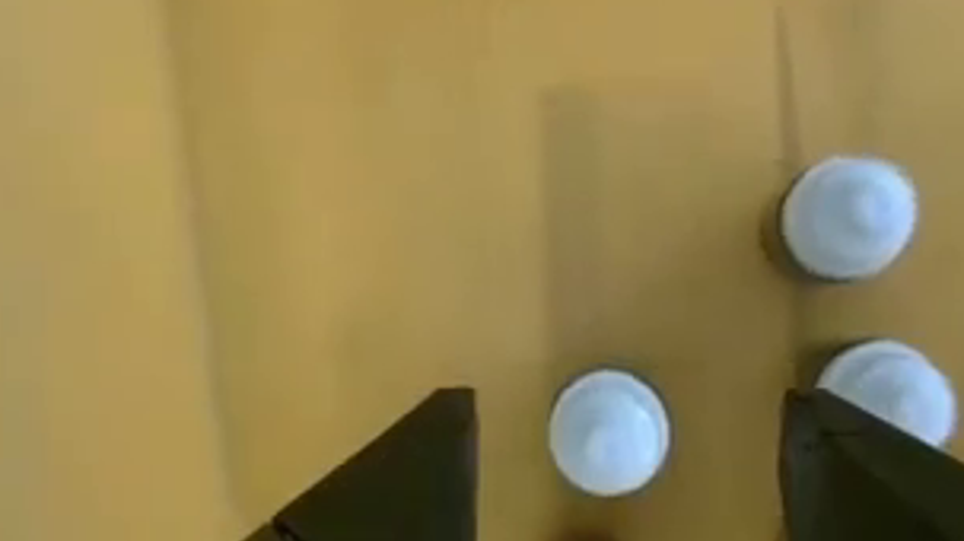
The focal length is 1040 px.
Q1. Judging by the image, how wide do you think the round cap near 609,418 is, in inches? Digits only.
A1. 0.7

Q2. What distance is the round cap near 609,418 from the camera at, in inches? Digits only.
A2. 5.6

